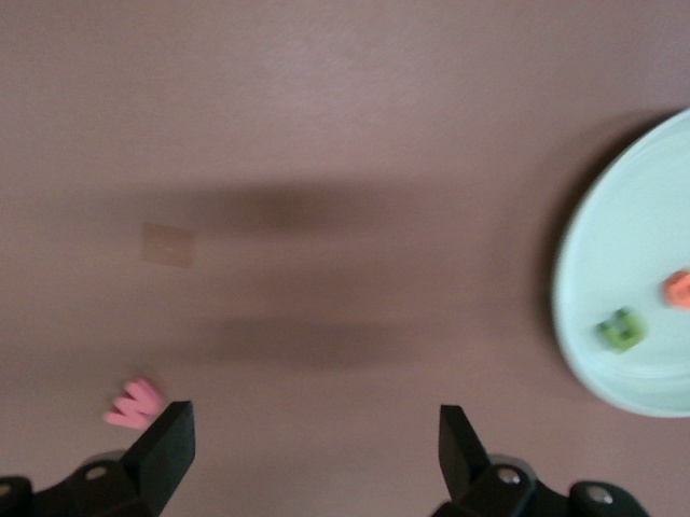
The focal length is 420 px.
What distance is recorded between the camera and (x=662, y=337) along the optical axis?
275mm

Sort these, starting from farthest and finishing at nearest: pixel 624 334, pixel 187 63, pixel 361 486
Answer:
1. pixel 361 486
2. pixel 624 334
3. pixel 187 63

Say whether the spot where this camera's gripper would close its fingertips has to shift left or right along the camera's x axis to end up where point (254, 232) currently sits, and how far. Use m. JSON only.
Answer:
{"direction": "left", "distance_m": 0.044}

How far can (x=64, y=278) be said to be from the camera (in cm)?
24.6

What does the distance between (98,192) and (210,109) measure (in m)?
0.080

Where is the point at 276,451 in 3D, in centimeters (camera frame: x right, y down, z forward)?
(-5.0, 13.4, 28.9)

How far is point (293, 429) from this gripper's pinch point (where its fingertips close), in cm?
13.6

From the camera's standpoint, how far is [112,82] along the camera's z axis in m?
0.219

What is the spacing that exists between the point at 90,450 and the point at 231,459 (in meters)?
0.094

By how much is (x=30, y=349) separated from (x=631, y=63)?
39.4cm

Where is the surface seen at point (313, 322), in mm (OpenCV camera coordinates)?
(-22, 39, 264)

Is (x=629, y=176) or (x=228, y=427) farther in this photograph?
(x=228, y=427)

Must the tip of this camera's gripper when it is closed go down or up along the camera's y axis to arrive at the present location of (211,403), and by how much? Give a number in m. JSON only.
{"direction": "down", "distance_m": 0.035}

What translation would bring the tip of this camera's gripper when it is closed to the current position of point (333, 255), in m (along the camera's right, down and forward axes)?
(0.002, -0.062, 0.089)

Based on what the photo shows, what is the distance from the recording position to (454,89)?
0.756ft

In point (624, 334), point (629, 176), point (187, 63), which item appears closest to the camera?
point (187, 63)

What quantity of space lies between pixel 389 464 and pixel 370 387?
0.218ft

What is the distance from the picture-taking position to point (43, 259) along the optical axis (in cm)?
24.2

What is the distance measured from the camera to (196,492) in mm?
294

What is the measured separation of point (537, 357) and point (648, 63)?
187 millimetres

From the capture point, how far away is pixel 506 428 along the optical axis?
11.62 inches

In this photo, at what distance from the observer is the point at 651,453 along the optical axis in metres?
0.309

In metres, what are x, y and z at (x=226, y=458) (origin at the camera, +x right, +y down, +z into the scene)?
(-0.084, 0.138, 0.288)

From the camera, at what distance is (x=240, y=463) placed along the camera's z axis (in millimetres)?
290

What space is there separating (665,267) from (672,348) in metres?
0.059
